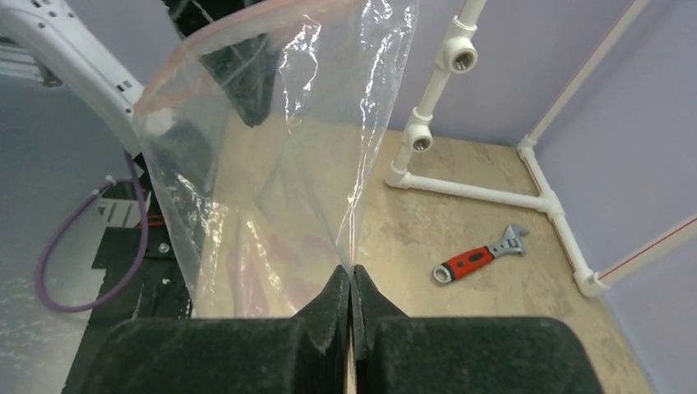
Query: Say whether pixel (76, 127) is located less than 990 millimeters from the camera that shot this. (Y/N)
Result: Y.
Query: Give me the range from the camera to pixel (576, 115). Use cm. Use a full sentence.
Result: The camera is separated from pixel (576, 115) by 79.0 centimeters.
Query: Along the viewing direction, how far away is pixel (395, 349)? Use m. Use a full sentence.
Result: The camera sees pixel (395, 349) at a depth of 0.035 meters.
